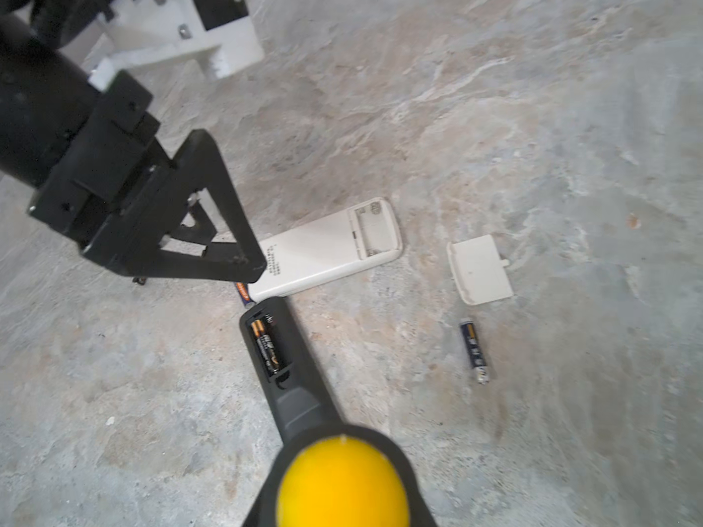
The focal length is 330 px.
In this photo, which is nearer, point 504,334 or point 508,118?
point 504,334

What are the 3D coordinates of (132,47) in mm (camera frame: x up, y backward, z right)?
(93, -156, -102)

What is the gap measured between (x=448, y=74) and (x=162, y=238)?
0.315 m

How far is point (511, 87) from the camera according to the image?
323 mm

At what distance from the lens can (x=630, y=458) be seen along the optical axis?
7.75 inches

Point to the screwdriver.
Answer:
(343, 499)

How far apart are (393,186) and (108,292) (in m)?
0.314

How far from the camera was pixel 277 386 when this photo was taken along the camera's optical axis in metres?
0.242

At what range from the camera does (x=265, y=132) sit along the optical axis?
0.380 metres

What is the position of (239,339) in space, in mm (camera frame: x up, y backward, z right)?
(-63, -284, -99)

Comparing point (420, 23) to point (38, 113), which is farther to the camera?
point (420, 23)

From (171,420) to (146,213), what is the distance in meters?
0.209

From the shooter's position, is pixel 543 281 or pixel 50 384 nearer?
pixel 543 281

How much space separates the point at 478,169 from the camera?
29.7cm

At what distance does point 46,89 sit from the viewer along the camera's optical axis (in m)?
0.131

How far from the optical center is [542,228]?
264 mm

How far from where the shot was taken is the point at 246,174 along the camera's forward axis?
36.1 cm

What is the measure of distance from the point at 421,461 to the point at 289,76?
0.399 metres
